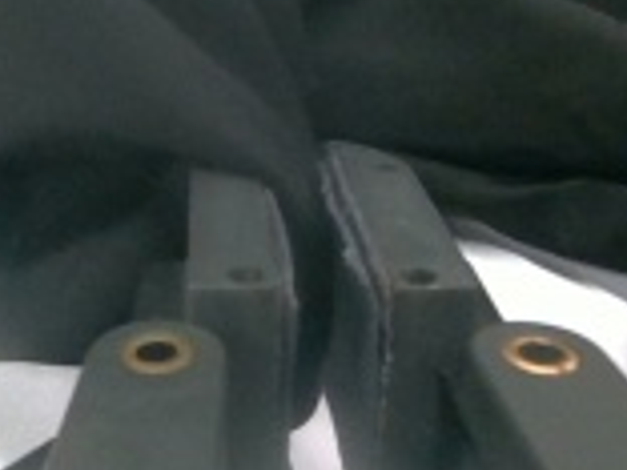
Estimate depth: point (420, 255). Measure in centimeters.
8.1 cm

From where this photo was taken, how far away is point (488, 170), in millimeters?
153 mm

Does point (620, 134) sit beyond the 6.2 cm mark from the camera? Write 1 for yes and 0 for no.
1

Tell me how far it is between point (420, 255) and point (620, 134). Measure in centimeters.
7.7 cm

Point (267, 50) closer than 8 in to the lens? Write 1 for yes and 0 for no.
1

